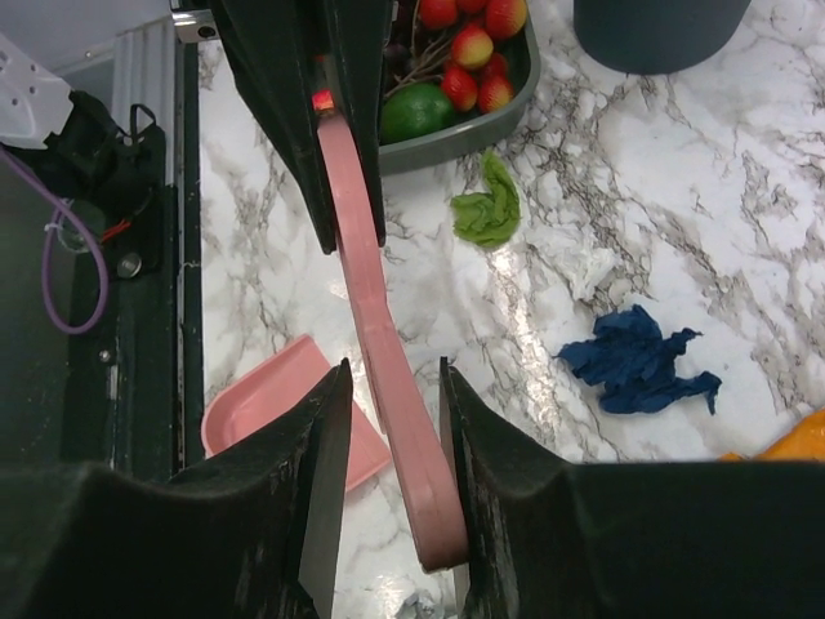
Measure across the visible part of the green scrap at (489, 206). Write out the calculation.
True span ≈ 6.8 cm
Edge pixels: (466, 239), (509, 178)
Span in the image = √((509 - 466)² + (239 - 178)²) = 75 px
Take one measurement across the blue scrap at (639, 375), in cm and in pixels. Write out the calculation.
True span ≈ 8.4 cm
Edge pixels: (639, 412), (640, 307)
Span in the image = √((640 - 639)² + (412 - 307)²) = 105 px
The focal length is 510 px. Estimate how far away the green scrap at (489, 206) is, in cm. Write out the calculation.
Distance = focal length · true span / span in the image = 510 · 6.8 / 75 = 46.2 cm
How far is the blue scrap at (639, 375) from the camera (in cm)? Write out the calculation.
Distance = focal length · true span / span in the image = 510 · 8.4 / 105 = 40.8 cm
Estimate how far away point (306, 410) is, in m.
0.11
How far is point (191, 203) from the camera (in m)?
0.57
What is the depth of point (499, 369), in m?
0.43
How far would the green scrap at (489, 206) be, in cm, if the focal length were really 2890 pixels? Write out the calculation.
Distance = focal length · true span / span in the image = 2890 · 6.8 / 75 = 262.0 cm
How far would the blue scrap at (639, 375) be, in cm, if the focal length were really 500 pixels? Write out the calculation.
Distance = focal length · true span / span in the image = 500 · 8.4 / 105 = 40.0 cm
